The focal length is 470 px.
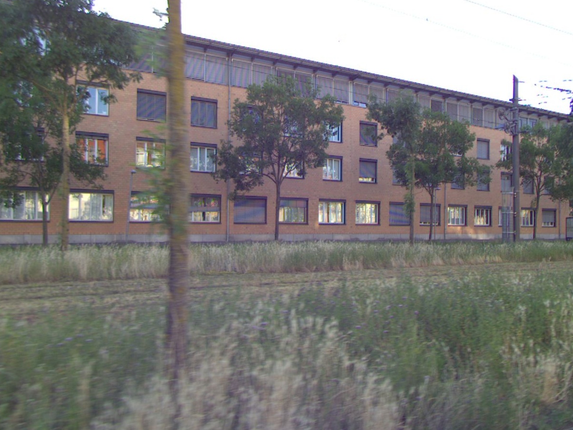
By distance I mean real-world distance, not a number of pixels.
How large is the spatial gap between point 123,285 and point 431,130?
31.6 m

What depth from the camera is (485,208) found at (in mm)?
49525

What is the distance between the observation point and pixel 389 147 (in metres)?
37.3

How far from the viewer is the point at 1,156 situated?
2781cm

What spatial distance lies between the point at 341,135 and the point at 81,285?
33211 millimetres

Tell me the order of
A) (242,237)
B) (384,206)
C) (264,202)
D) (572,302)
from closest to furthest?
(572,302), (242,237), (264,202), (384,206)

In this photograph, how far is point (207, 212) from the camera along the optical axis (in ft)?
113

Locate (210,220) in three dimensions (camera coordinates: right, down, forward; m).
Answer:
(-5.52, 0.35, 34.16)

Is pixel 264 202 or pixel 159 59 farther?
pixel 264 202

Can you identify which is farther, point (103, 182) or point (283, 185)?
point (283, 185)

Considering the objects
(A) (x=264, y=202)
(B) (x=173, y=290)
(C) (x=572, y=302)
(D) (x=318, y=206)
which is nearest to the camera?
(C) (x=572, y=302)

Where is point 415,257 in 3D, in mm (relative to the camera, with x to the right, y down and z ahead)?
(4310, 1373, 15709)

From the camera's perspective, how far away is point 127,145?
103 feet

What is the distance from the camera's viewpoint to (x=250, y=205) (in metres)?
35.9

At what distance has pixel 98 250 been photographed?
11.8m

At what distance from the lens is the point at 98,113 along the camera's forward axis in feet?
99.8

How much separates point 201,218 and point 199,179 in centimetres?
265

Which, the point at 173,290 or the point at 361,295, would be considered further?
the point at 173,290

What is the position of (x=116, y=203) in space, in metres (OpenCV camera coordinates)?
(-11.20, -0.71, 30.92)

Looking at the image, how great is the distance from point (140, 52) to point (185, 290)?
5718 millimetres

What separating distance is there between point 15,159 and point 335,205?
24436 mm

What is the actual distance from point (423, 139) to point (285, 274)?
2633 cm

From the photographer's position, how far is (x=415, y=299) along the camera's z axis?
5.50 m
